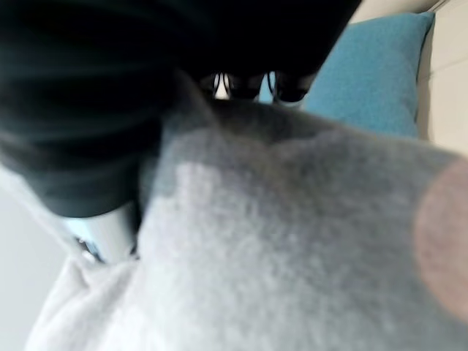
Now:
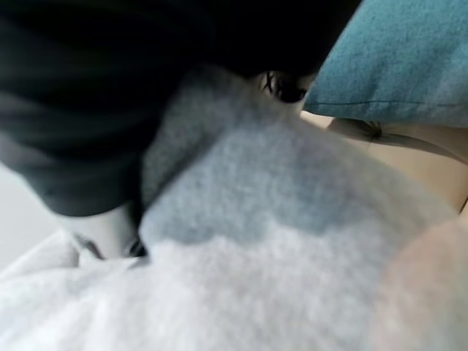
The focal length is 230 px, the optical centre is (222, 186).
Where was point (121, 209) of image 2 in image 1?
on the gripper
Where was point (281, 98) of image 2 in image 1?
on the gripper
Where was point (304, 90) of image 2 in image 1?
on the gripper
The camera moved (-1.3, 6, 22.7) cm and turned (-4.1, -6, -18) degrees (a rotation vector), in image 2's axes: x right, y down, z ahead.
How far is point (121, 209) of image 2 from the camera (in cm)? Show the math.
Match in image 1: it moves with the camera, so can't triangulate
Estimated depth: about 7.1 cm
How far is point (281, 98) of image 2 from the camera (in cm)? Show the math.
Match in image 1: it moves with the camera, so can't triangulate
Estimated depth: about 9.7 cm
